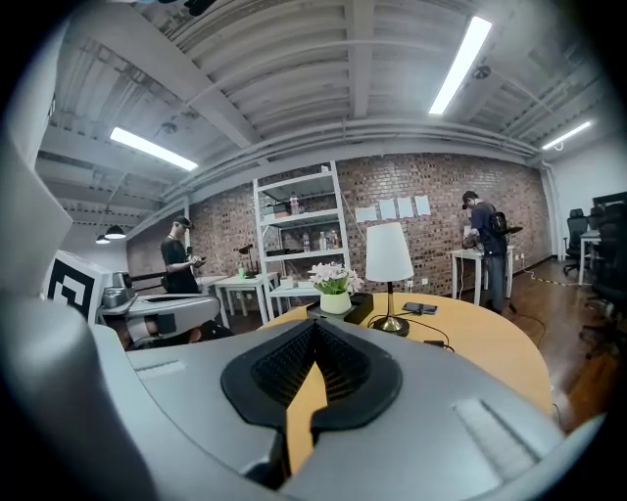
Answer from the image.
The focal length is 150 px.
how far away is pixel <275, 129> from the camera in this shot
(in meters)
1.905 m.
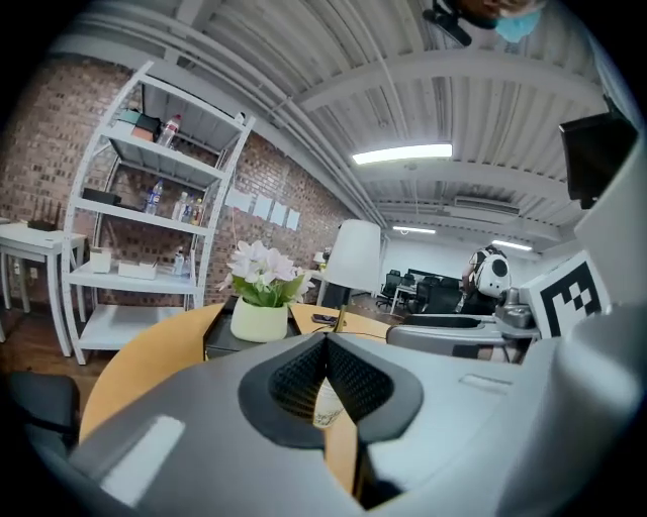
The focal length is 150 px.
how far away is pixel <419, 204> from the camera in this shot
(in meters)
3.135 m.
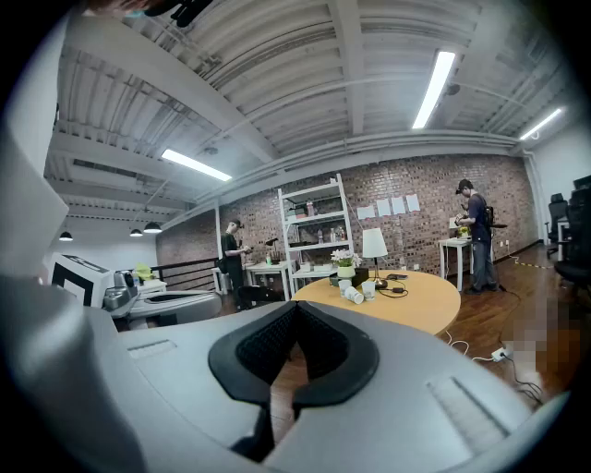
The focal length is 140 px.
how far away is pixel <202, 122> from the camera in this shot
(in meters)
1.450 m.
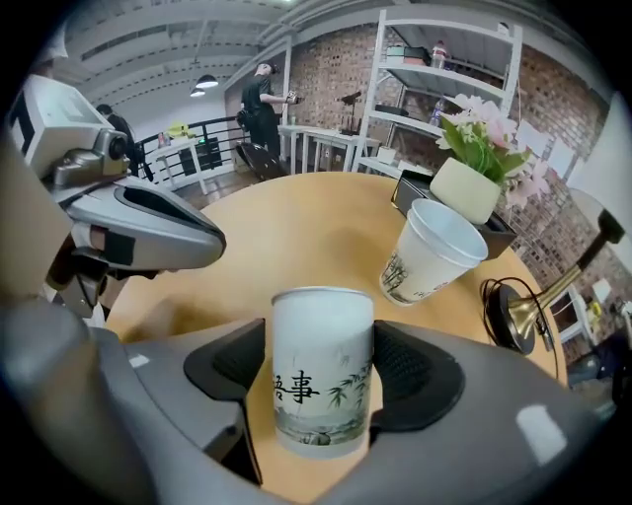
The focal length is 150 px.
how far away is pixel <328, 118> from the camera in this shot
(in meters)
1.809 m.
